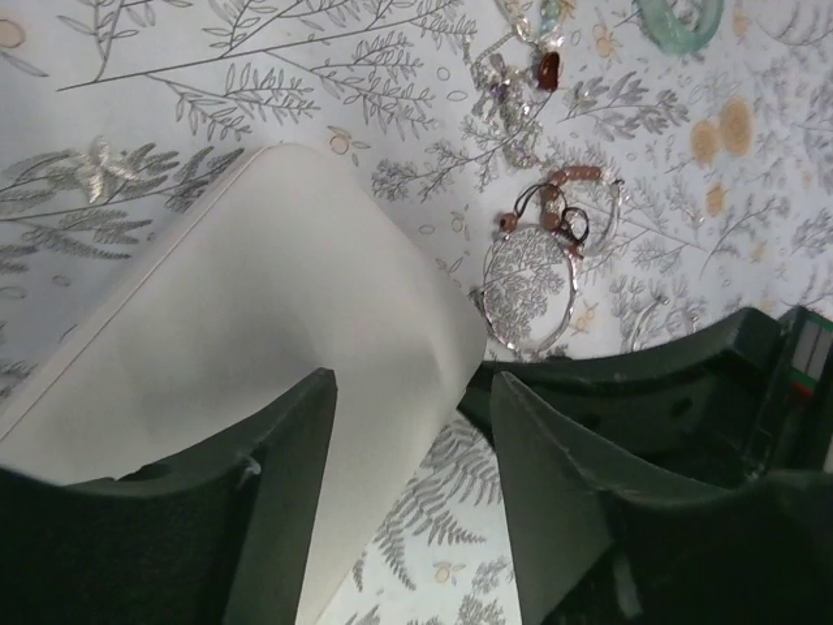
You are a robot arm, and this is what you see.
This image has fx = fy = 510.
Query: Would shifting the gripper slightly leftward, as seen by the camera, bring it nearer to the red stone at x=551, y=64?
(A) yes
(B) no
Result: (B) no
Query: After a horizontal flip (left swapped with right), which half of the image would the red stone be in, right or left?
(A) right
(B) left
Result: (B) left
